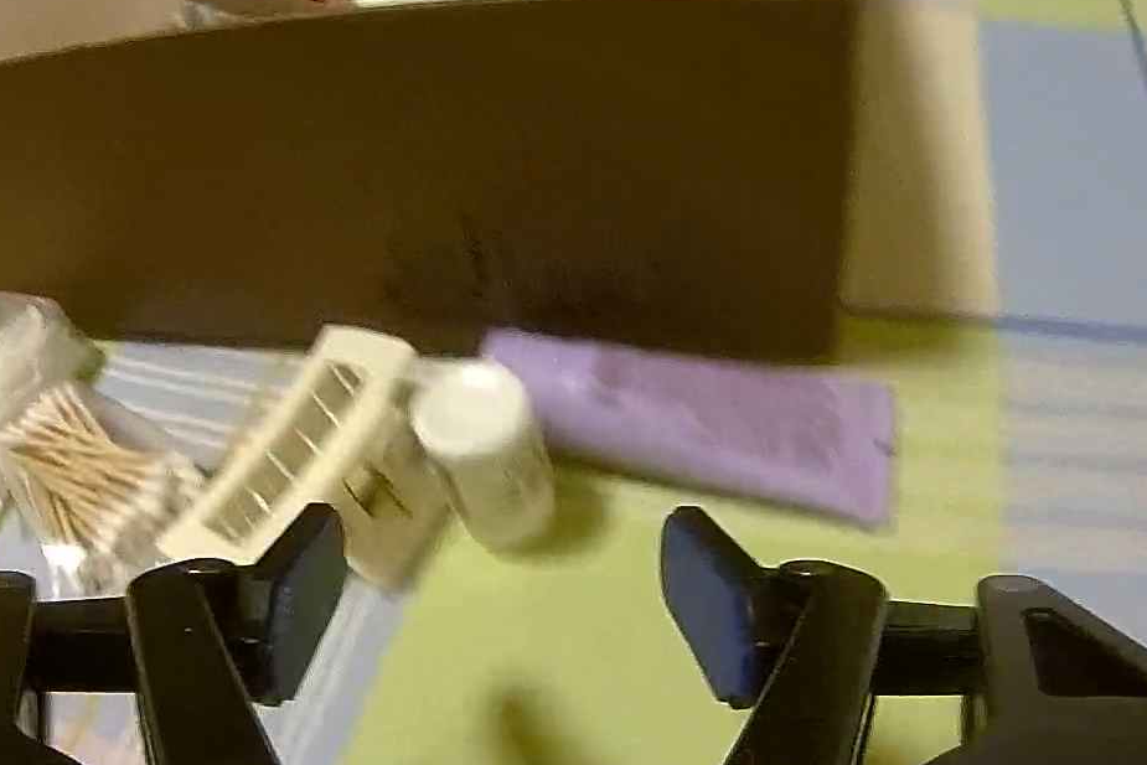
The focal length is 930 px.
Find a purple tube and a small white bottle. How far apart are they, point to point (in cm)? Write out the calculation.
Purple tube: pixel (809, 439), depth ~ 22.5 cm
Small white bottle: pixel (471, 417), depth ~ 20.7 cm
Difference across the image ~ 8.5 cm
Depth difference = 22.5 - 20.7 = 1.8 cm
Distance = sqrt(difference across the image**2 + depth difference**2) = sqrt(8.5**2 + 1.8**2) = 8.7 cm
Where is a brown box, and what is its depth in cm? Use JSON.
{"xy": [623, 165], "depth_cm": 21.1}
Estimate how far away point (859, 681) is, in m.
0.071
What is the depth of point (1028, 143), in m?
0.290
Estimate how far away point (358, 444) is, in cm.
23.4
